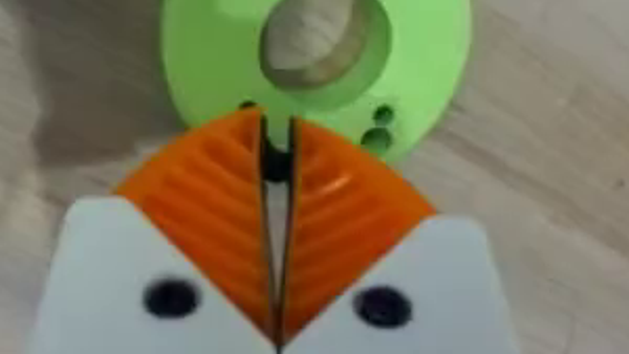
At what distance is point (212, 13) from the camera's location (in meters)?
0.19

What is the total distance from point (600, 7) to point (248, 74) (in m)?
0.13

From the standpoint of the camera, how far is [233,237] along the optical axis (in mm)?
162

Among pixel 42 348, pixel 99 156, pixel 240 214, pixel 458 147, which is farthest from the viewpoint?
pixel 458 147

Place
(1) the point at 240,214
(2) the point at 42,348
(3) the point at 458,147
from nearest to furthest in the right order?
(2) the point at 42,348 → (1) the point at 240,214 → (3) the point at 458,147

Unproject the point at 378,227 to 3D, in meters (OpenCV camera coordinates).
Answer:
(0.013, 0.010, 0.166)

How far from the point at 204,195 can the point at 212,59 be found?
0.04 metres

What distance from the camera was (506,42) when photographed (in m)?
0.25

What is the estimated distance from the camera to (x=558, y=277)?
30.7 centimetres

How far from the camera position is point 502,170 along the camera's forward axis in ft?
0.91

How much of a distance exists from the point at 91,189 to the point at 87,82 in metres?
0.04

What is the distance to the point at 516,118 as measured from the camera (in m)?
0.27

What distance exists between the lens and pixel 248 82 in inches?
7.68

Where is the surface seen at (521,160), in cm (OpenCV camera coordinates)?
(7.2, -0.6, 27.6)

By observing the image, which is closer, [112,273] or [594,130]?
[112,273]

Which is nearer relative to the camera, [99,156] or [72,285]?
[72,285]

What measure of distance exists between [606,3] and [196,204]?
16.5 cm

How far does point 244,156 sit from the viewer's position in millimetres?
176

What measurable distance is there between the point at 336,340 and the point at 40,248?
13.9 cm

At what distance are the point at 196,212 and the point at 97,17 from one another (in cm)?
7.8

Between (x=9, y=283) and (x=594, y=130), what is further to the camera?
(x=594, y=130)

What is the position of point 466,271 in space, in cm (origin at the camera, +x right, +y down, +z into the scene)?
(2.8, 1.7, 14.6)

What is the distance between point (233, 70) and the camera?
19.3 cm
